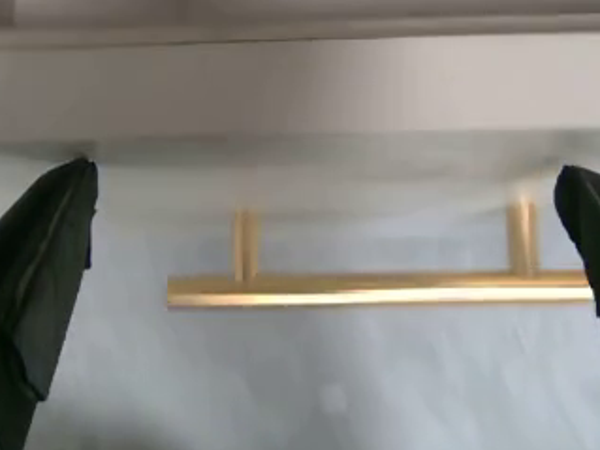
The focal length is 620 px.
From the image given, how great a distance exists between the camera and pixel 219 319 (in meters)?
0.681

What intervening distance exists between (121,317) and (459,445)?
0.394 m

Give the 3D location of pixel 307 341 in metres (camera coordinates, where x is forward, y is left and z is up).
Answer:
(0.678, -0.008, -0.127)

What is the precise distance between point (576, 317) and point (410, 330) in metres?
0.182

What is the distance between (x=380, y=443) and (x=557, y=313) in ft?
0.779

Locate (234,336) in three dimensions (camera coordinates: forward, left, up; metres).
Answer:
(0.680, 0.073, -0.121)

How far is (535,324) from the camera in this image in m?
0.679

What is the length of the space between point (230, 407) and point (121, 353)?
134 millimetres

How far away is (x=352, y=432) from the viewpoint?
67.3 cm

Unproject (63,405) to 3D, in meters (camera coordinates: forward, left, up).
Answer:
(0.672, 0.259, -0.197)

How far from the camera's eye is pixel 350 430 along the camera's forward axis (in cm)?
67.4

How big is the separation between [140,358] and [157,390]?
0.129 ft

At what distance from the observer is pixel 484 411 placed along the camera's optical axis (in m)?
0.675

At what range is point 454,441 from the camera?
0.674 m

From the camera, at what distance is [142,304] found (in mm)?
687

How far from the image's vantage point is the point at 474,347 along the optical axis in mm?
678

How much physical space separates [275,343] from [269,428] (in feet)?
0.297

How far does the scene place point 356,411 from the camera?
2.212 feet
